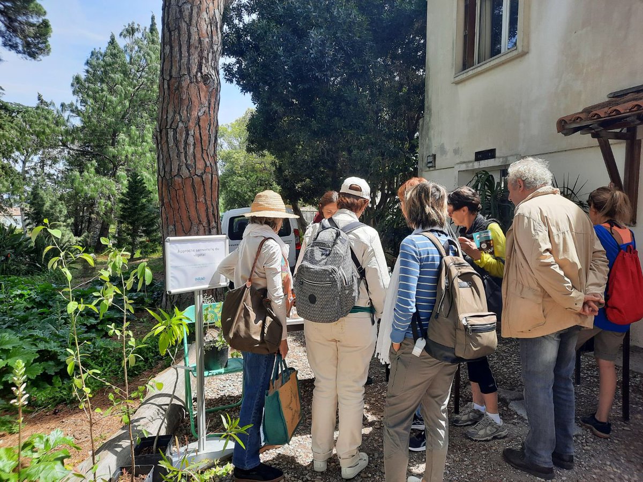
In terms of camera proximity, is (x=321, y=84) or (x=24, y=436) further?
(x=321, y=84)

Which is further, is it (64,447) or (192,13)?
(192,13)

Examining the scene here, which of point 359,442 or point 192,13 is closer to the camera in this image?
point 359,442

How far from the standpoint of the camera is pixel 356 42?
375 inches

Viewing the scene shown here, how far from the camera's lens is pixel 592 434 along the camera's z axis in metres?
2.94

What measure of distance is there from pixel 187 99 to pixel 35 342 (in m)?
2.71

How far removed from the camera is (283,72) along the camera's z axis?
9.70 m

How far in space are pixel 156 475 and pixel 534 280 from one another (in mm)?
2387

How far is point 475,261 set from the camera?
10.0 feet

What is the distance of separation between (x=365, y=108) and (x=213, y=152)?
630 centimetres

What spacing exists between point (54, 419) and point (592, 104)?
6477 mm

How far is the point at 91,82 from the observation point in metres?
22.2

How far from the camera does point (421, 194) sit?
2.31m

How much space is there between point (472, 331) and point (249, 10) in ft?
34.3

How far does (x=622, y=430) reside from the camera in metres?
2.98

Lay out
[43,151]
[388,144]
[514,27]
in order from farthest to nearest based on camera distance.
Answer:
[43,151] > [388,144] > [514,27]

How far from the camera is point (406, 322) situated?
6.85 feet

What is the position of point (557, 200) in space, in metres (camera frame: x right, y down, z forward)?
(1.45, -0.25, 2.45)

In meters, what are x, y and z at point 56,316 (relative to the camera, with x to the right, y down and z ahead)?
(-2.98, 0.85, 4.49)

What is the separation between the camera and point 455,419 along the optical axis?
10.2ft

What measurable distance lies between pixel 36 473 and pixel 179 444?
1157 mm

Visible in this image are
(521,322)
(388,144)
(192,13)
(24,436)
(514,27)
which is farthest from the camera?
(388,144)

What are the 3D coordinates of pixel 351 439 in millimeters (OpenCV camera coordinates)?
(183, 1226, 2461)
